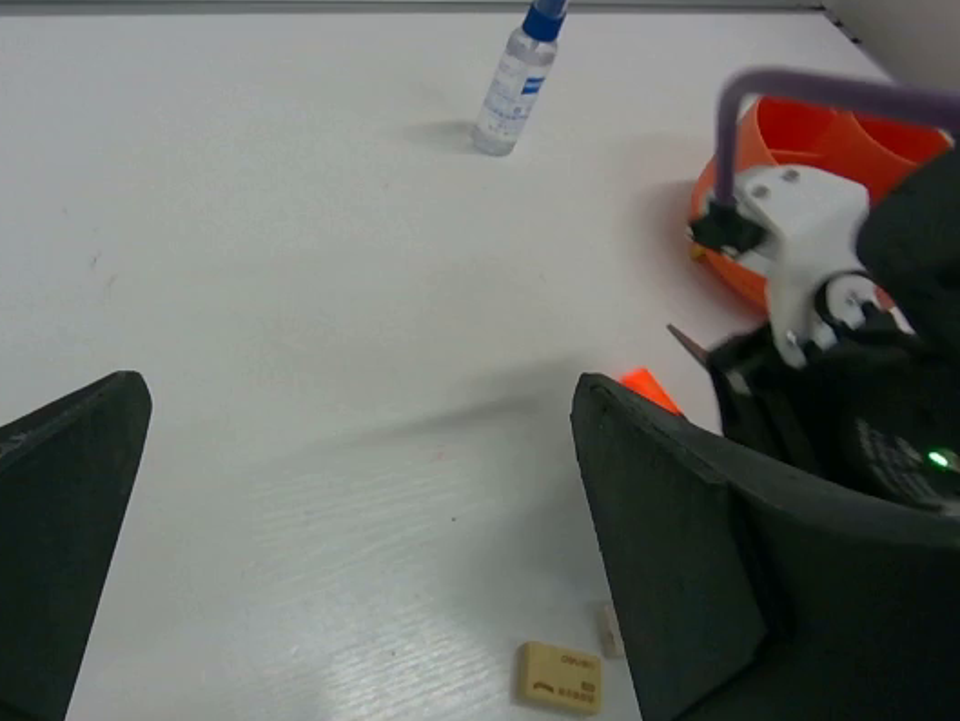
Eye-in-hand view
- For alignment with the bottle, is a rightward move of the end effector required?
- yes
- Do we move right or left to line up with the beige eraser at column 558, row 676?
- Should be right.
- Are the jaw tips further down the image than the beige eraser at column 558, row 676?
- No.
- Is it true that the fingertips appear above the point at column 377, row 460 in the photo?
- Yes.
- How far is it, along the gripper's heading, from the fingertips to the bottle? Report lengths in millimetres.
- About 310 millimetres.
